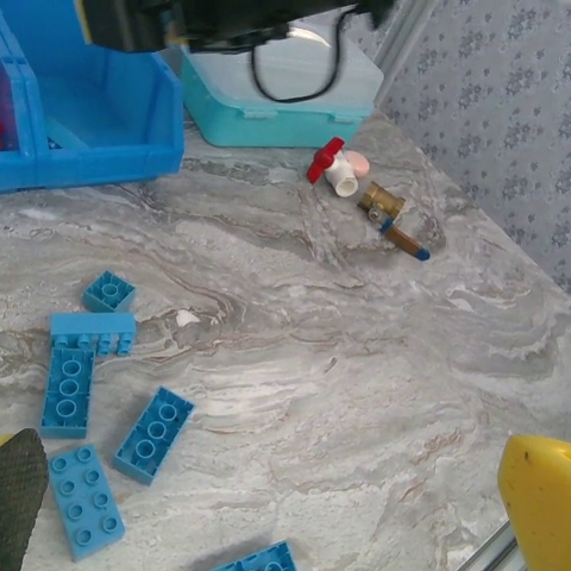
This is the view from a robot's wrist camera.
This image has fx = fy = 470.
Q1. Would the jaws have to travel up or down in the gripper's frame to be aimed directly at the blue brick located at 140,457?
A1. The gripper should go down.

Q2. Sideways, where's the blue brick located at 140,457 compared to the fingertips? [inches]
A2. That's 3.4 inches to the left.

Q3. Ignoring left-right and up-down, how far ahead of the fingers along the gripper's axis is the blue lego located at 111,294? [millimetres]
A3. Looks like 294 millimetres.

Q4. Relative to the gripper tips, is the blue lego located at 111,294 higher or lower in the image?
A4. The blue lego located at 111,294 is higher in the image.

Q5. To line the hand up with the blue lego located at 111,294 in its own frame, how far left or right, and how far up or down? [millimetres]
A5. The gripper should go 136 millimetres to the left and 110 millimetres down.

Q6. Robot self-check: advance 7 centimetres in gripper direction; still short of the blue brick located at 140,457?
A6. Yes

